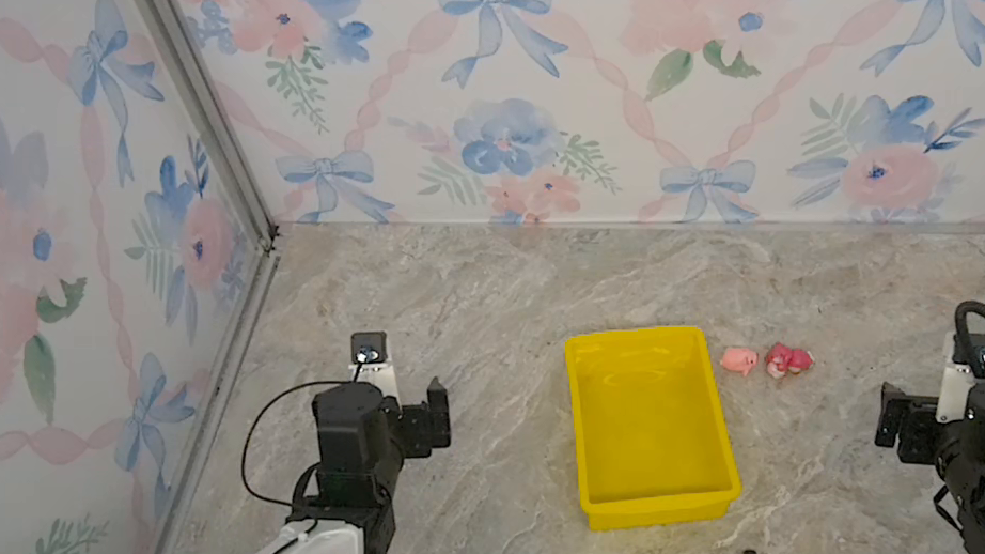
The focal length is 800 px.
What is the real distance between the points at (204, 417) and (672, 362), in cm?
63.2
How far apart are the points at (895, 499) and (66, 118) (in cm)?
101.1
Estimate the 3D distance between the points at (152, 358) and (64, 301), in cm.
18.5
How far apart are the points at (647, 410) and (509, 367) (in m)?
0.217
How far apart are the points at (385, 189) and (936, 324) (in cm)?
82.6
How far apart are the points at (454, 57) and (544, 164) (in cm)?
20.6
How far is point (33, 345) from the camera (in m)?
0.753
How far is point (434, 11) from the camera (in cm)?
99.3
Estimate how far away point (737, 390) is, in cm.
104.0
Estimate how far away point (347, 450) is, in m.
0.688
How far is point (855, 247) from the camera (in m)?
1.201
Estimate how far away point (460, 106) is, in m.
1.096
